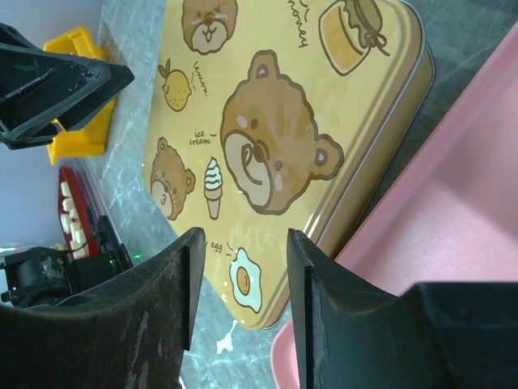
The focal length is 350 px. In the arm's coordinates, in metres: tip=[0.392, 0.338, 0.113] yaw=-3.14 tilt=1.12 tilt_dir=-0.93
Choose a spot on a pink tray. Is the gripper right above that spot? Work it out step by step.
Pink tray: at (483, 215)
Spot straight below the gripper: (364, 219)
Error right in the picture: about 0.058 m
Error up in the picture: about 0.008 m
Picture right, in the arm's axes = (cos(yaw), sin(yaw)) = (cos(-3.14), sin(-3.14)) = (-1.000, -0.002)
Picture up, in the arm's axes = (-sin(yaw), cos(yaw)) = (0.002, -1.000)
Move = error right * picture right + error up * picture up = 0.058 * (-1.000, -0.002) + 0.008 * (0.002, -1.000) = (-0.058, -0.008) m
New position = tip + move = (0.392, 0.338) + (-0.058, -0.008) = (0.334, 0.330) m
Length of the move = sqrt((-0.058)^2 + (-0.008)^2) = 0.059 m
Lined up (within 0.02 m)? 0.059 >= 0.02, so no
